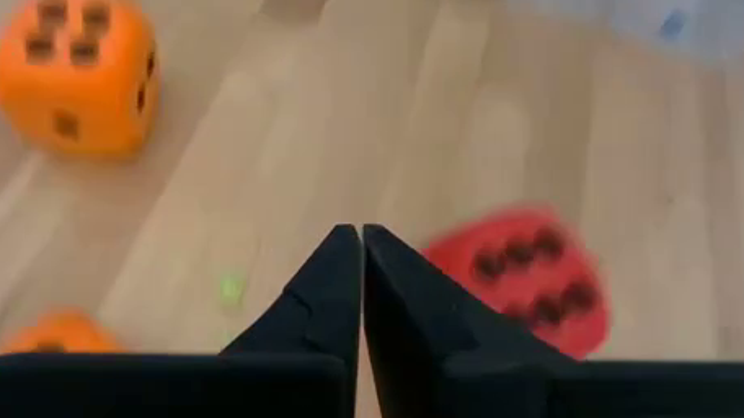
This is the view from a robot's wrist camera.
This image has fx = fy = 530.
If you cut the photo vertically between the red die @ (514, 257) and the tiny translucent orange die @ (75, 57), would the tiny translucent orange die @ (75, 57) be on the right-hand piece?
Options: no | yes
no
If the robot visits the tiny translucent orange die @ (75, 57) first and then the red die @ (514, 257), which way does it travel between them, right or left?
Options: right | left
right
